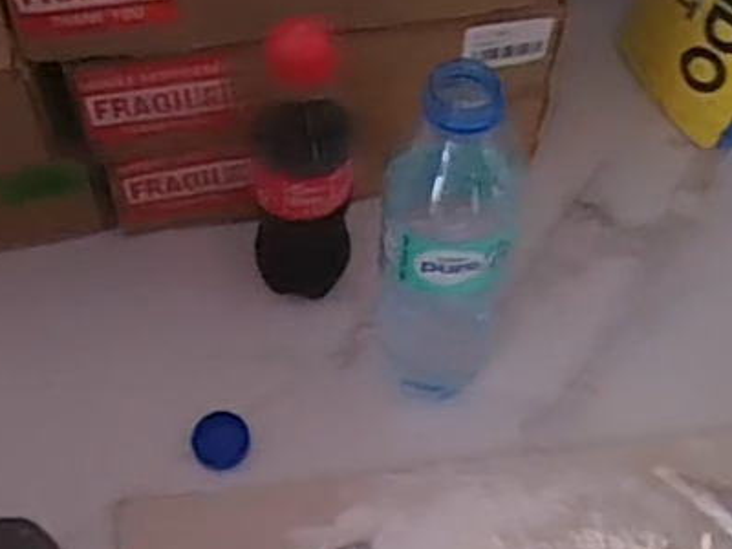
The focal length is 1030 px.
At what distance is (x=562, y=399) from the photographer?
59.4cm

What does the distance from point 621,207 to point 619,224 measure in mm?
14

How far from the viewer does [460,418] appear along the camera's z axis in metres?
0.588

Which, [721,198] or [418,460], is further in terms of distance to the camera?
[721,198]

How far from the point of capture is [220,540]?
53.9 centimetres

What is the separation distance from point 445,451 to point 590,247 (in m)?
0.167

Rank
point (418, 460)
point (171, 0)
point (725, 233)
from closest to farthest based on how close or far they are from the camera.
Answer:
1. point (171, 0)
2. point (418, 460)
3. point (725, 233)

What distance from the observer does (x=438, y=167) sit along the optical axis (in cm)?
43.4

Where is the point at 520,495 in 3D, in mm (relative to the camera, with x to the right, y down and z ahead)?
(83, 119, 560)

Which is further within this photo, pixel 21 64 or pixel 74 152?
pixel 74 152

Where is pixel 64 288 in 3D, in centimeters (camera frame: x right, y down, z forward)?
(-20.2, 0.9, 68.8)

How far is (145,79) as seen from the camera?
550 mm

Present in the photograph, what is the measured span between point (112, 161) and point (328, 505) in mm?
232

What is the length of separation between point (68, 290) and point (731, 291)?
42.7cm

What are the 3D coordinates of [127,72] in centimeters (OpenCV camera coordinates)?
(-12.7, -10.8, 54.4)

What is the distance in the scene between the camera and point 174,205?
635 millimetres

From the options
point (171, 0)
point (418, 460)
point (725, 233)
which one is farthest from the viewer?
point (725, 233)

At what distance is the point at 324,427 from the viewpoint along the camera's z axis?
0.587 meters

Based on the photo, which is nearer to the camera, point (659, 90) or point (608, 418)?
point (608, 418)

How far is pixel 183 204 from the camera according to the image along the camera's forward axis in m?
0.636

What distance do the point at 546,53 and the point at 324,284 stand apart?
0.615ft

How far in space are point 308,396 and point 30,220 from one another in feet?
0.687

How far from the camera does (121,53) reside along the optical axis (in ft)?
1.733
